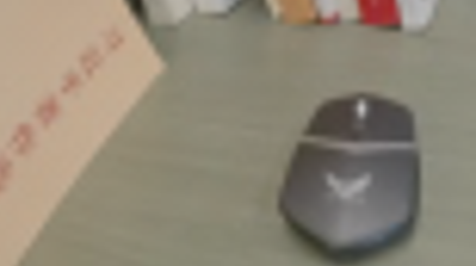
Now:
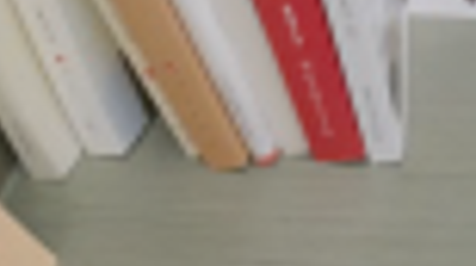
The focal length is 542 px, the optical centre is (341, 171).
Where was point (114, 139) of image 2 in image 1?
[219, 0]
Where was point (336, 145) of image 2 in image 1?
[379, 12]
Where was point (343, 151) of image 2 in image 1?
[383, 17]
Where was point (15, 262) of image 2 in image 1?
[136, 56]
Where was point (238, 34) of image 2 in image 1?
out of view
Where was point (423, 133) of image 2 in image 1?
[446, 18]
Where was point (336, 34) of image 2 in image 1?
out of view
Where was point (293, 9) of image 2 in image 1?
out of view
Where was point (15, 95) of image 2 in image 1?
out of view
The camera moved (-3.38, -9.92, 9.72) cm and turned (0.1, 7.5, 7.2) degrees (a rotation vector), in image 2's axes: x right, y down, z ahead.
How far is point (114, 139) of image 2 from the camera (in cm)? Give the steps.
Match in image 1: (219, 0)
Lens distortion: too large to triangulate
Estimated depth: about 28.8 cm
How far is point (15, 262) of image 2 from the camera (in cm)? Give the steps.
Match in image 1: (136, 56)
Lens distortion: too large to triangulate
Estimated depth: about 22.2 cm
